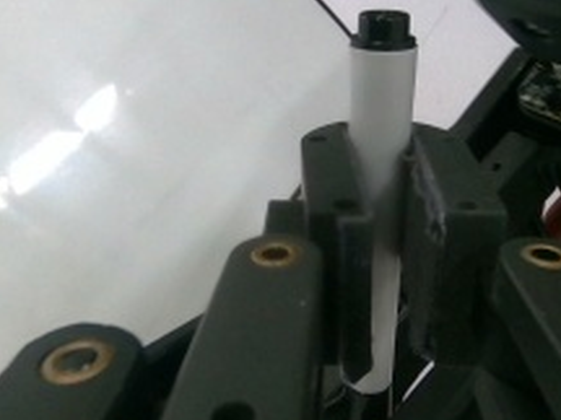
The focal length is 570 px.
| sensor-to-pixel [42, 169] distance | 0.200 metres |
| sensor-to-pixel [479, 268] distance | 0.084 metres |
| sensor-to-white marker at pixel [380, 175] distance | 0.102 metres |
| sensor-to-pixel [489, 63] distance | 0.354 metres |
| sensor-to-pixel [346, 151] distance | 0.101 metres |
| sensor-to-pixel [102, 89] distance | 0.219 metres |
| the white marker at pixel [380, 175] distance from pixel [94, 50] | 0.158 metres |
